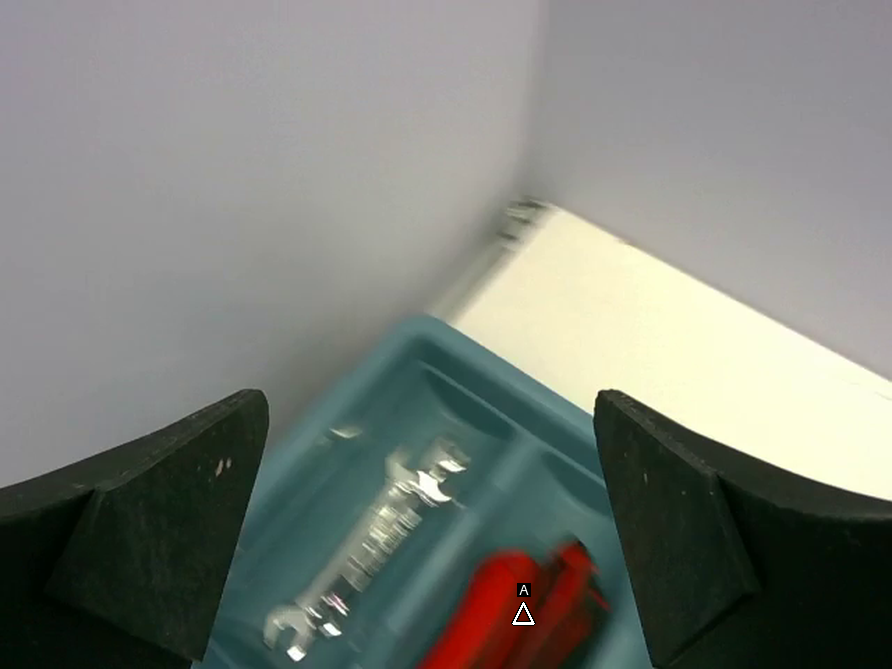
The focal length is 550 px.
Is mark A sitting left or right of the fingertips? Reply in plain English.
The lateral correction needed for mark A is to the right.
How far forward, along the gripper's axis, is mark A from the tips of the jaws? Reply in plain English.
Along where the gripper points, the separation between its tips and mark A is 0.009 m.
